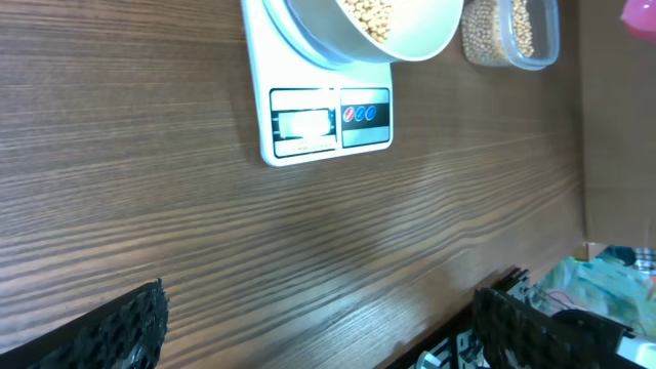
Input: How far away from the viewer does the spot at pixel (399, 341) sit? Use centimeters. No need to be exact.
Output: The camera is 39 cm from the spot at pixel (399, 341).
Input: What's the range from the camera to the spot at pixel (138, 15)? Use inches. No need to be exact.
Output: The camera is 9 in from the spot at pixel (138, 15).
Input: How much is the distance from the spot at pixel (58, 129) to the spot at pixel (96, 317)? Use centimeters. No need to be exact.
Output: It's about 18 cm.
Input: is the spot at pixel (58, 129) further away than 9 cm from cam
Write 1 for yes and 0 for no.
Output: 1
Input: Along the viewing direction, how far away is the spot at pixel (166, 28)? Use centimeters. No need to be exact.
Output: Maybe 23 cm.
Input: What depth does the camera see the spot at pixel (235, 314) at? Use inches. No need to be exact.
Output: That's 10 in.
